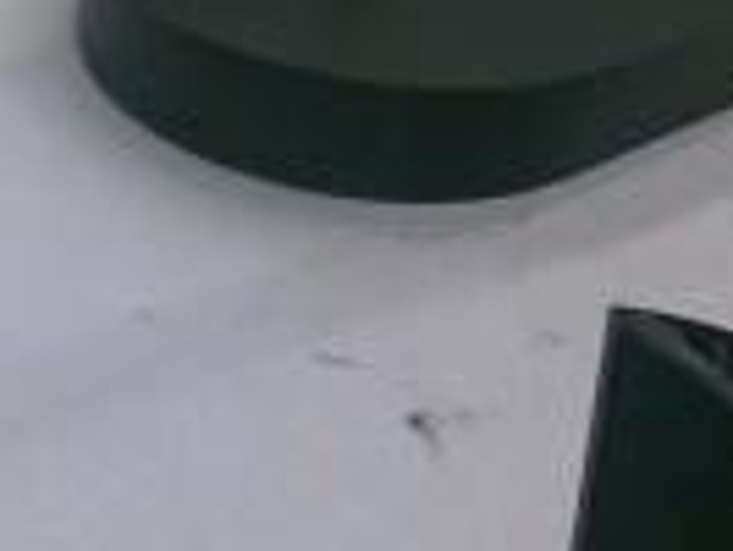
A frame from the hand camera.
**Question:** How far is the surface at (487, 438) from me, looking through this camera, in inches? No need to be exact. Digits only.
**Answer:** 9

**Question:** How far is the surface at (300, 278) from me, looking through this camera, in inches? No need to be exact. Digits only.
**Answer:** 10

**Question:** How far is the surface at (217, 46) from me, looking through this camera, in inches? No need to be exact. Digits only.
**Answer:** 11

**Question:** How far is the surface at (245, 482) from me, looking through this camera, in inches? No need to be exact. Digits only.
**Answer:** 8

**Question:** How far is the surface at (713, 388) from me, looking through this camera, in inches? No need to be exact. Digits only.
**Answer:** 4

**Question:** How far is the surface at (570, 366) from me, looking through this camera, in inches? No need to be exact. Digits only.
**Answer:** 10

